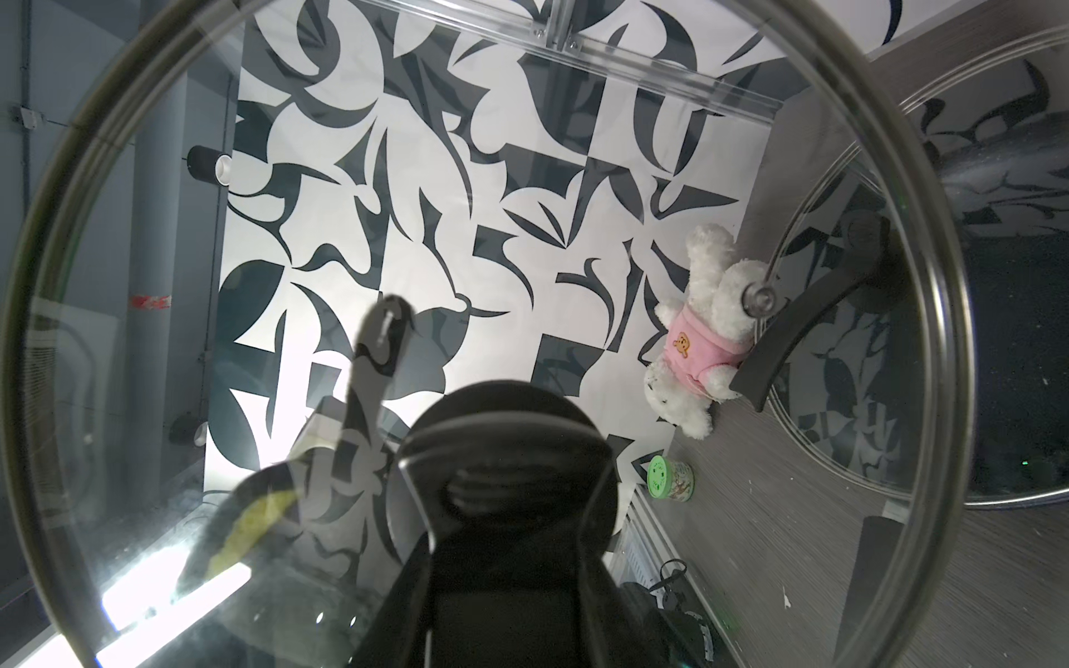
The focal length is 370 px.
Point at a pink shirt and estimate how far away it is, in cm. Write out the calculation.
Pixel: (696, 349)
Endpoints: (681, 382), (713, 332)
Apparent span = sqrt((713 - 681)**2 + (382 - 332)**2) = 59 px
Actual span ~ 8.7 cm
Depth = focal length * actual span / apparent span = 370 * 8.7 / 59 = 54.6 cm
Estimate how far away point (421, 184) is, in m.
0.702
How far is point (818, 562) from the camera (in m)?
0.401
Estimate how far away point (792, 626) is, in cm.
41.3
